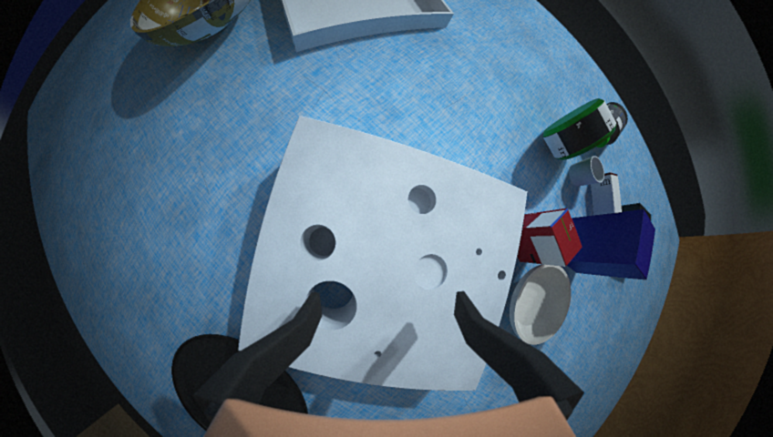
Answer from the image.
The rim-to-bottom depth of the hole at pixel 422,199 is 11 mm.
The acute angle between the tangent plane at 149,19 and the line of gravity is 21 degrees.
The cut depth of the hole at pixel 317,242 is 42 mm.
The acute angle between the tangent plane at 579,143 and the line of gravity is 22 degrees.
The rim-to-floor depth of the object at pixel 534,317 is 19 mm.
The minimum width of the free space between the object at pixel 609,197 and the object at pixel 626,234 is 24 mm.
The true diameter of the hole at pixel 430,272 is 23 mm.
